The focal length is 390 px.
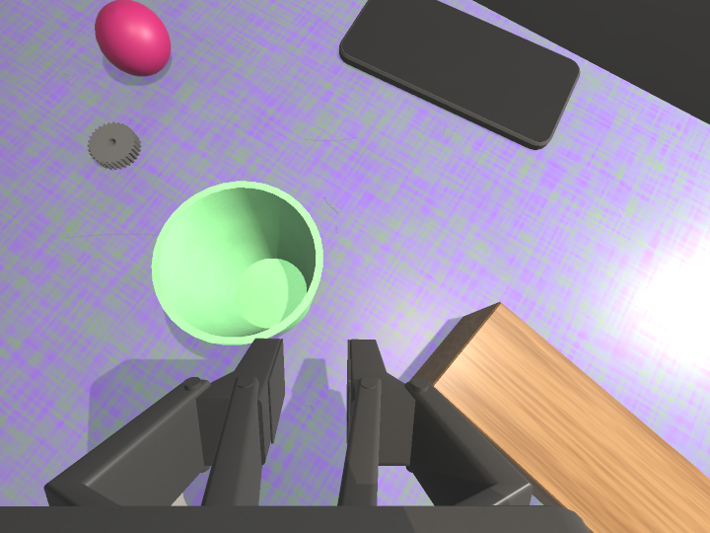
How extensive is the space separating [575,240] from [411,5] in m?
0.201

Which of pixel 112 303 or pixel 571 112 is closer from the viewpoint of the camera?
pixel 112 303

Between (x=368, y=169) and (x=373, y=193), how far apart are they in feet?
0.059

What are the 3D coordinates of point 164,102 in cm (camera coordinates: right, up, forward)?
(-13.0, 11.2, 26.6)

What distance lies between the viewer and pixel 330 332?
0.232 m

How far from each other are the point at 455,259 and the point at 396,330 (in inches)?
2.29

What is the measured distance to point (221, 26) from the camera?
0.283 m

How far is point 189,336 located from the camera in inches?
9.01

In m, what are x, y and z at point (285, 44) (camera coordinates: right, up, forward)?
(-0.050, 0.159, 0.281)

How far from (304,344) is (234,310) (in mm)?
45

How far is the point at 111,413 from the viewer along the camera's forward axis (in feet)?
0.713

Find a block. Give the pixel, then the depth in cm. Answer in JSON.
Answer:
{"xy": [565, 429], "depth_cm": 16.7}

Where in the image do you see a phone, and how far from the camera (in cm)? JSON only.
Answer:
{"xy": [463, 66], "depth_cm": 27.1}

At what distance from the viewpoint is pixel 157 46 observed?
245mm

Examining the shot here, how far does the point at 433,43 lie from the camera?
0.275 m

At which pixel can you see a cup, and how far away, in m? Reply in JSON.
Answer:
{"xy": [238, 264], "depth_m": 0.224}

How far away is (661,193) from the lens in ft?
0.856

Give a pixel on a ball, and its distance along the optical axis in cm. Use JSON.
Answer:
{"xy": [132, 38], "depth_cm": 23.5}

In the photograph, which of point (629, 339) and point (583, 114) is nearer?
point (629, 339)

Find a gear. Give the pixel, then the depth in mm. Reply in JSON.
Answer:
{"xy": [114, 145], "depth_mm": 248}

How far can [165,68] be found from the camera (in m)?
0.273

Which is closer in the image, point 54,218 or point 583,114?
point 54,218
